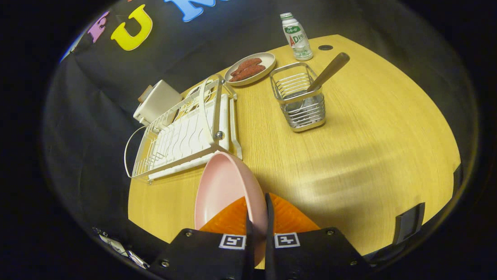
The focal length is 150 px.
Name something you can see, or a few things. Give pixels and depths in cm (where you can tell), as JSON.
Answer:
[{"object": "white bottle", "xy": [296, 37], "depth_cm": 30.9}, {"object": "square wire basket", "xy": [300, 99]}, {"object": "white wire dish rack", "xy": [184, 135]}, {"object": "white box", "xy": [157, 100], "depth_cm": 51.9}, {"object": "spoon", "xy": [327, 74], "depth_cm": 14.4}, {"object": "pink plate", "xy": [223, 190]}]

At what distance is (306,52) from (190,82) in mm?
622

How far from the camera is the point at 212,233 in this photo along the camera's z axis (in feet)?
0.225

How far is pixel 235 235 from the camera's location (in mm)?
68

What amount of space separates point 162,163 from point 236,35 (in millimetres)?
666

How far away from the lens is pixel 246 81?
43.1 centimetres

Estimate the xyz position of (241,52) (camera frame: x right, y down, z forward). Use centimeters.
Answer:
(-4.3, -46.8, 58.4)

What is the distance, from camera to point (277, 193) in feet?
0.722

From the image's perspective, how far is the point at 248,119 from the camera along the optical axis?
0.364 m

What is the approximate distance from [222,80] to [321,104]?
0.297m

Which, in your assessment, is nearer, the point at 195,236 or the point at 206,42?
the point at 195,236

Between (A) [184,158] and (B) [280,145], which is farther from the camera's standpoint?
(A) [184,158]

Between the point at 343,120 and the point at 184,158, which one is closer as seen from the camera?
the point at 343,120

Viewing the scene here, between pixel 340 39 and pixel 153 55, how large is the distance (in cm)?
90.1

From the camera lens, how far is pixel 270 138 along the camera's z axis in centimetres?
29.4

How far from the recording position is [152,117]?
20.03 inches

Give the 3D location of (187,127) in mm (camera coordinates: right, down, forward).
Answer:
(-205, -47, 468)

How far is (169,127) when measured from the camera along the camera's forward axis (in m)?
0.543
